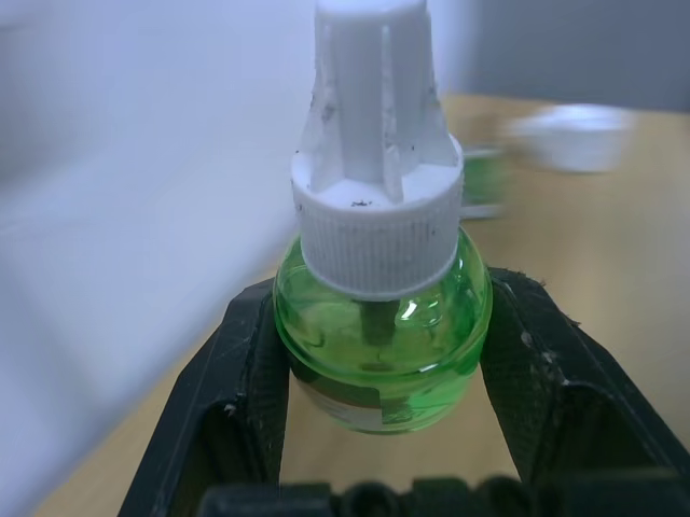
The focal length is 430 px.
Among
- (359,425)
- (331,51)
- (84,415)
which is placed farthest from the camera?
(84,415)

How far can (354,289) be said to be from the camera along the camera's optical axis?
6.5 centimetres

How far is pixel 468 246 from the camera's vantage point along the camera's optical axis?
0.253ft

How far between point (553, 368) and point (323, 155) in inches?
1.81

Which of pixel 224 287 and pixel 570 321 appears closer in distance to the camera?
pixel 570 321

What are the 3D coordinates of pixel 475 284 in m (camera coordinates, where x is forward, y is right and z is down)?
(0.075, 0.023, 0.005)

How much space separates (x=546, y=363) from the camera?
0.206 ft

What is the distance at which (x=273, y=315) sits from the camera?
7.7 centimetres

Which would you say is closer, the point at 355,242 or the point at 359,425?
the point at 355,242

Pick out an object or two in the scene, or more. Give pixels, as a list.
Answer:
- bottle [378, 350]

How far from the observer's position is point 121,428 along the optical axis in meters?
0.22

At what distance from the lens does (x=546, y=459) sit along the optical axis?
66mm

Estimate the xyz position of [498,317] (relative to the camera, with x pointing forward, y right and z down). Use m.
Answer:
(0.077, 0.028, 0.011)

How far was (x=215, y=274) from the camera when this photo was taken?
26.8cm

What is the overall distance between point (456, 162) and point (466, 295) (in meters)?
0.02

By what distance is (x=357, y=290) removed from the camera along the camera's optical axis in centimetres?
6.5
